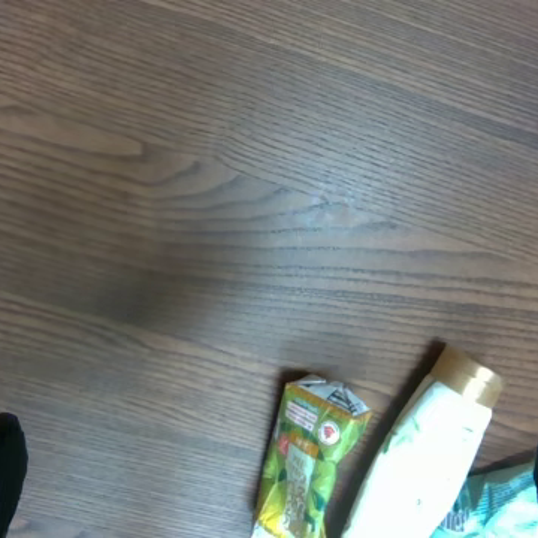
Query: If I wanted my jaws lined up with the green packet at pixel x=322, y=416, how far would I slide sideways? A rough figure will do.
Result: right: 3 centimetres
Query: Along the approach axis only, how far from the fingertips to the green packet at pixel x=322, y=416? A rough figure will do.
Result: 17 centimetres
